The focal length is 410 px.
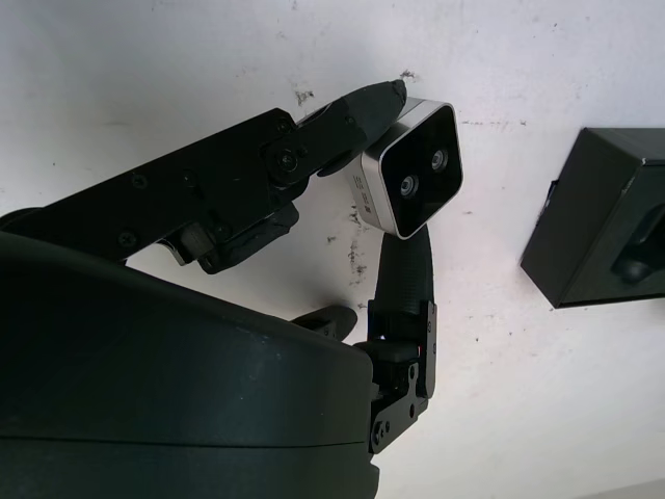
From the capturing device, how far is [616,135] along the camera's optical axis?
18.4 cm

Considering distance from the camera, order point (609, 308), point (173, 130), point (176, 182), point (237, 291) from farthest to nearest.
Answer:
point (609, 308) > point (237, 291) > point (173, 130) > point (176, 182)

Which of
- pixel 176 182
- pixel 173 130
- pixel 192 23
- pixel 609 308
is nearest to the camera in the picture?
pixel 176 182

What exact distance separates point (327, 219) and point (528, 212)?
4.28 inches

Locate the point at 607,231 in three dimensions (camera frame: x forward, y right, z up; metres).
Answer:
(0.183, 0.120, 0.009)

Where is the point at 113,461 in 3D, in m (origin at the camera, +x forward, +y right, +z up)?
(0.052, -0.029, -0.027)

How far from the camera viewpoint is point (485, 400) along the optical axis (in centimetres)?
35.2

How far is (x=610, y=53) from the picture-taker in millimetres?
171

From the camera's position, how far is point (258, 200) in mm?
89

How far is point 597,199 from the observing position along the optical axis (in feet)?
0.597

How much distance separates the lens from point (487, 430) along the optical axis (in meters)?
0.393

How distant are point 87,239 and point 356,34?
121 mm

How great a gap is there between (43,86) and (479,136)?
173 mm

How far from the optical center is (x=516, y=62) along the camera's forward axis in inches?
6.53

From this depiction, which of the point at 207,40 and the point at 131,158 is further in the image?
the point at 131,158

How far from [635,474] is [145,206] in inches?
30.20

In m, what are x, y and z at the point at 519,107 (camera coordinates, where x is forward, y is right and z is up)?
(0.179, 0.078, 0.063)

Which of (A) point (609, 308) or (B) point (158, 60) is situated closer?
(B) point (158, 60)

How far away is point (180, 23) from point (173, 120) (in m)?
0.034

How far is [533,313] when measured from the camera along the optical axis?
0.924ft

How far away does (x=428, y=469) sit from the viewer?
1.397 ft

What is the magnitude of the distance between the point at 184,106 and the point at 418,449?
363 mm
